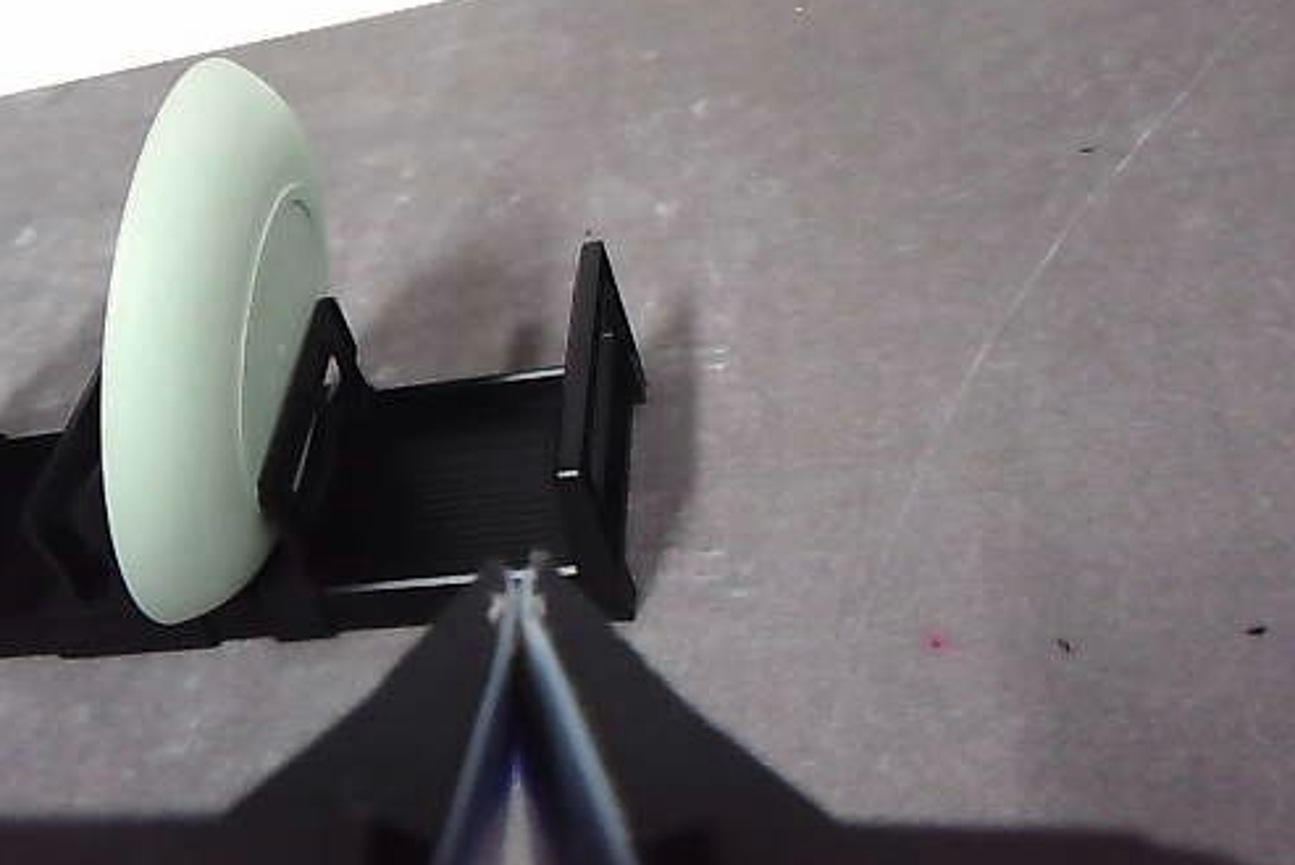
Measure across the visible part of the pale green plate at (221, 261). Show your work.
True span ≈ 17.8 cm
Edge pixels: (145, 612), (262, 84)
Apparent span = √((262 − 145)² + (612 − 84)²) = 541 px
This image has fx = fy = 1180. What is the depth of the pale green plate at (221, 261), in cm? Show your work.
Depth = focal length × true span / apparent span = 1180 × 17.8 / 541 = 38.8 cm
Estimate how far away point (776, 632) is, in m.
0.40
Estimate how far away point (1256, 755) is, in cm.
32.8
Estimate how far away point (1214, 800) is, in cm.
32.4
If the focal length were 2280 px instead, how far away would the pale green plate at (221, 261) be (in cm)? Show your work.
Depth = focal length × true span / apparent span = 2280 × 17.8 / 541 = 75.0 cm
